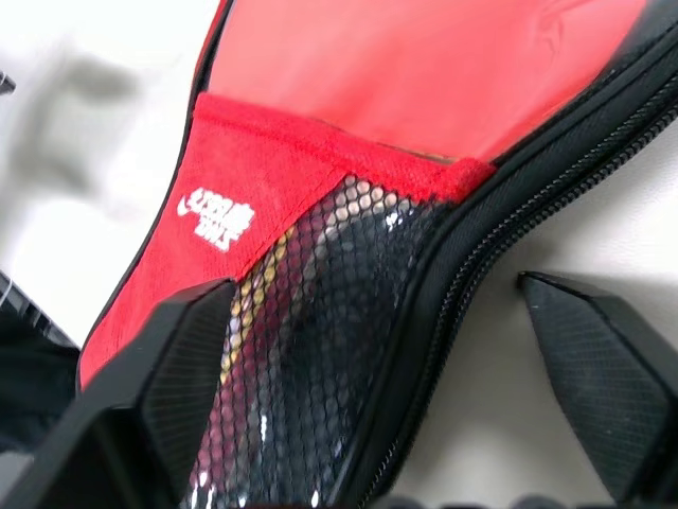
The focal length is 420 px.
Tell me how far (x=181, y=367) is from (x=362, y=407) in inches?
1.56

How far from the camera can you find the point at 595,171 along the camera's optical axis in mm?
85

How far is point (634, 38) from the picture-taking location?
81 millimetres

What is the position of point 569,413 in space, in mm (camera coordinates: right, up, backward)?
(48, -32, -83)

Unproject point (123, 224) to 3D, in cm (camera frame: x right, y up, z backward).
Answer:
(-10.9, 1.5, -21.9)

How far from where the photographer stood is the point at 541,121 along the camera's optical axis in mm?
86

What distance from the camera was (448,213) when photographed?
8.5 cm

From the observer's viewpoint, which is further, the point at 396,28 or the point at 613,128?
the point at 396,28

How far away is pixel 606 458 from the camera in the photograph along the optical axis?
0.071 meters

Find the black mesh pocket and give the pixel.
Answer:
(319, 351)

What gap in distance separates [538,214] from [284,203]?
6.5 centimetres

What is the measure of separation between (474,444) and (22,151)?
0.345 meters

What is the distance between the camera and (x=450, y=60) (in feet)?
0.342

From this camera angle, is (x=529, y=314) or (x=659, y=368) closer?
(x=659, y=368)

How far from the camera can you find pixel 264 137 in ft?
0.432

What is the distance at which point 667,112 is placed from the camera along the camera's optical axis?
3.15 inches

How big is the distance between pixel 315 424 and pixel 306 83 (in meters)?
0.101

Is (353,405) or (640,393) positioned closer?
(640,393)
